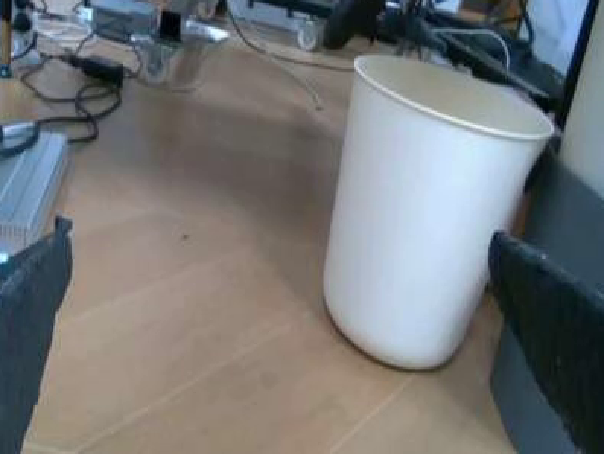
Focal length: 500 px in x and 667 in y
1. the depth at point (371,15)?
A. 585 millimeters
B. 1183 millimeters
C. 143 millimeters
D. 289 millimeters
B
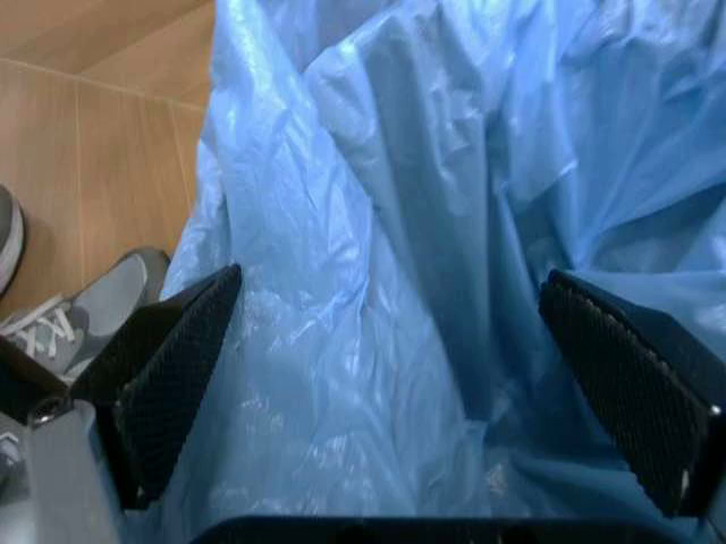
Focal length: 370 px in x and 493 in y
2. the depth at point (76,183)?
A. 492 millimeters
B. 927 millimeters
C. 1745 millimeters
A
